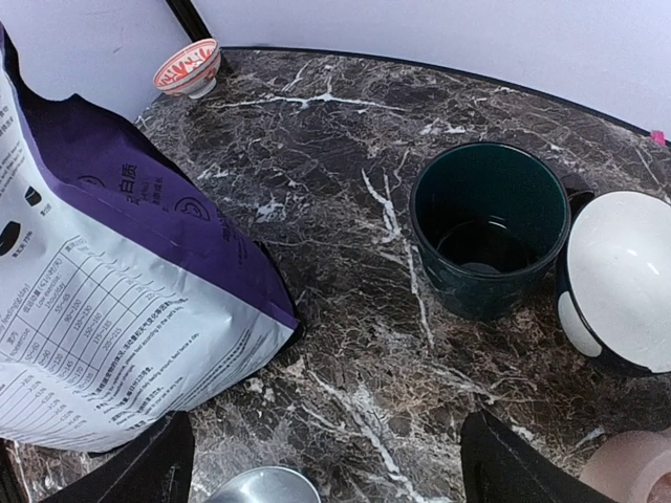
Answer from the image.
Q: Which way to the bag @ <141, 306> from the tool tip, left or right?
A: Left
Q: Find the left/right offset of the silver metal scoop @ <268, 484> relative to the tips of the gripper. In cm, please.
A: Left by 3cm
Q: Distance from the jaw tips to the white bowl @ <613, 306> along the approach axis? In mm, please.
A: 79mm
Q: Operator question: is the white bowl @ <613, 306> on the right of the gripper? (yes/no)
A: Yes
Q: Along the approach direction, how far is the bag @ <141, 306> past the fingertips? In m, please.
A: 0.06m
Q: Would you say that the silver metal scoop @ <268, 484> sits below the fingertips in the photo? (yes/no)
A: Yes
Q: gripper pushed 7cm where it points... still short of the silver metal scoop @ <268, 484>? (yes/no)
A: No
